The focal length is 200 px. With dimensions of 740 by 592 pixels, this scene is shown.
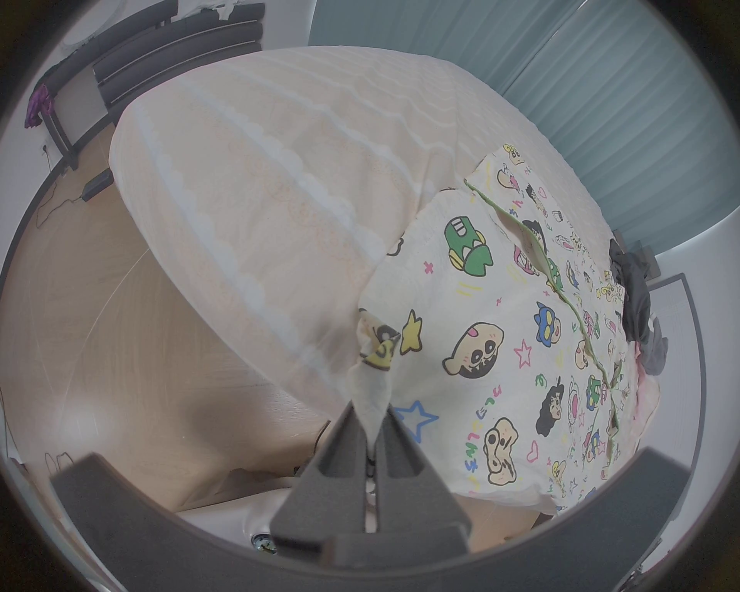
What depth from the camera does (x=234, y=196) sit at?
0.367ft

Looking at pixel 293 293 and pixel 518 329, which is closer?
pixel 293 293

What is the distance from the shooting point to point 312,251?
0.381 feet

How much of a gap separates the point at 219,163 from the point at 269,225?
0.259ft

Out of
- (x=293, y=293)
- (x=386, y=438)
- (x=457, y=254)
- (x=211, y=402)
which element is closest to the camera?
(x=386, y=438)

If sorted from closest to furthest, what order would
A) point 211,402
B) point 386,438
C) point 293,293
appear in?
point 386,438
point 293,293
point 211,402

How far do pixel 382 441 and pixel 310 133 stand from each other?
214 mm

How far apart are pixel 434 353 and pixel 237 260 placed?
13.2cm

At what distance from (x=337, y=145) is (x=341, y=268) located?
11.4cm

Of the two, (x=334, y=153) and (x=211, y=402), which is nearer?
(x=334, y=153)

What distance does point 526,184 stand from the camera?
242mm

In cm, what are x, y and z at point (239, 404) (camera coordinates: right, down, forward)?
(-33.8, 28.2, 42.9)

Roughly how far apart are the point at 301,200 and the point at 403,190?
0.079 m

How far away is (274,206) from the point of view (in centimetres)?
11.6

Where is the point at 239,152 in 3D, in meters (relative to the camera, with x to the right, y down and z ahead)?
(-0.101, -0.112, 0.118)

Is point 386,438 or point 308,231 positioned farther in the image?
point 308,231

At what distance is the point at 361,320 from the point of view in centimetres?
11.1

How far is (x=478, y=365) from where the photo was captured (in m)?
0.118

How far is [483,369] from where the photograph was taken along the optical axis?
4.66 inches

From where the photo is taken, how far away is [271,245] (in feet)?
0.369

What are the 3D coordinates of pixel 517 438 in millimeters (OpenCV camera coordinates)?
(121, 116, 118)

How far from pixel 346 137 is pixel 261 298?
0.155 metres

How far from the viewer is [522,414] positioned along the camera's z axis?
0.119 m
